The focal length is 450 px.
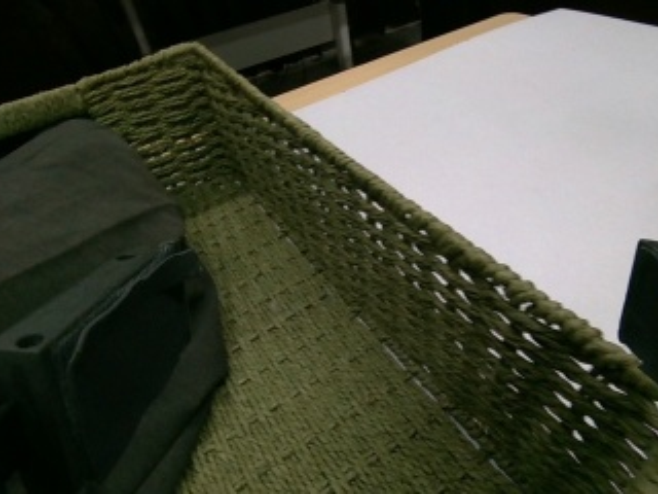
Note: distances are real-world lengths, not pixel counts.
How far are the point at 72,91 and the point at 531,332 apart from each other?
13.36 inches

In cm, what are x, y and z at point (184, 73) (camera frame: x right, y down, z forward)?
(-11.1, -13.5, 35.6)

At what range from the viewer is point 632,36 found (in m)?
0.535

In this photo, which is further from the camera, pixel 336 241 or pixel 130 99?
pixel 130 99

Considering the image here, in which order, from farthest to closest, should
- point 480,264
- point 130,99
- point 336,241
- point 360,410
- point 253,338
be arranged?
point 130,99, point 253,338, point 336,241, point 360,410, point 480,264

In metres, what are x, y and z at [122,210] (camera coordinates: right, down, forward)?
(-0.116, -0.020, 0.263)

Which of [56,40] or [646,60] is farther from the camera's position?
[56,40]

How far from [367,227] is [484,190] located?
0.607 feet

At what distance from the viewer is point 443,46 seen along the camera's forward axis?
2.078ft

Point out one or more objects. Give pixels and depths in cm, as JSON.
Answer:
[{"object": "basket floor", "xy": [327, 412], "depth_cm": 23.4}]

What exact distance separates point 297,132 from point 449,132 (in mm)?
246

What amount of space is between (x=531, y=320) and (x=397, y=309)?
97 millimetres

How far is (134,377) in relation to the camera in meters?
0.077

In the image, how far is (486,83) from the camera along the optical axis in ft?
1.619

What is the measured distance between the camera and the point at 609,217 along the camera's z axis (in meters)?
0.308

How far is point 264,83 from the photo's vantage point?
2171mm

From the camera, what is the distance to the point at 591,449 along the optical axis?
134mm

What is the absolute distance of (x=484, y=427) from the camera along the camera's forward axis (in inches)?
8.08
